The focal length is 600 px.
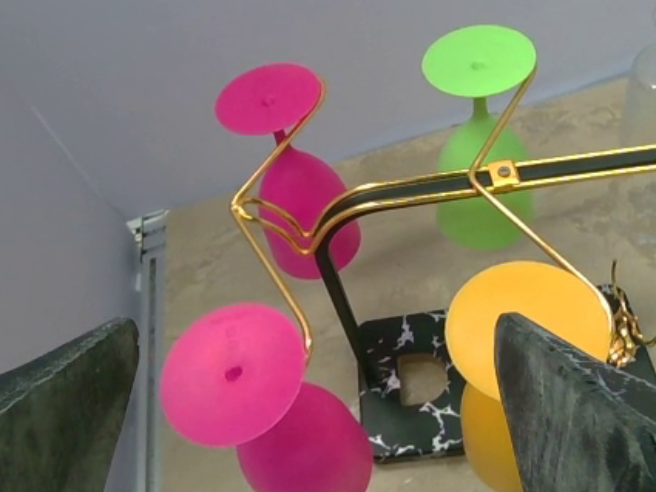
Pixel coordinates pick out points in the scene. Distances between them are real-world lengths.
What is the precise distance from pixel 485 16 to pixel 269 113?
15.51 inches

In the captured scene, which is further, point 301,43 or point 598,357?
point 301,43

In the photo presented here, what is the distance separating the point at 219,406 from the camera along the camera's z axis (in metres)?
0.289

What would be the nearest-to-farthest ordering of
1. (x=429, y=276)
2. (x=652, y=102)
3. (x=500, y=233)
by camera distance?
(x=652, y=102), (x=500, y=233), (x=429, y=276)

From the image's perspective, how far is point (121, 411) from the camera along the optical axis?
5.47 inches

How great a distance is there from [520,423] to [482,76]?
1.018 ft

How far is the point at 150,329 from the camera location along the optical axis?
2.391 ft

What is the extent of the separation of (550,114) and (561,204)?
0.147m

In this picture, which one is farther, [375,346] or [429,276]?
[429,276]

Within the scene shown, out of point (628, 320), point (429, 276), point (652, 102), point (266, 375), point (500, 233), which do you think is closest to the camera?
point (266, 375)

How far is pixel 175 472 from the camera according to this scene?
0.596 metres

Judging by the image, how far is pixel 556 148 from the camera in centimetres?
71.1

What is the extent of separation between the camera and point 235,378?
0.998ft

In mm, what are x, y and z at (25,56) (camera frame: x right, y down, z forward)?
(-319, -200, 633)

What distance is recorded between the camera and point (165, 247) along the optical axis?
78.0 centimetres

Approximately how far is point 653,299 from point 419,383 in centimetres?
24.3

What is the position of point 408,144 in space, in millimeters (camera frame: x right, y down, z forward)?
(105, -133, 778)

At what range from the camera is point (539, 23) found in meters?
0.702

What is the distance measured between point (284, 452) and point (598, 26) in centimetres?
64.2

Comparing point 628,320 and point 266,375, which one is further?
point 628,320

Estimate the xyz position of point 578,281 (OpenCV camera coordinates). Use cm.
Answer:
(12.1, 1.7, 28.7)

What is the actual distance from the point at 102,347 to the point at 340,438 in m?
0.273

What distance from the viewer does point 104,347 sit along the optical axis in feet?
0.421
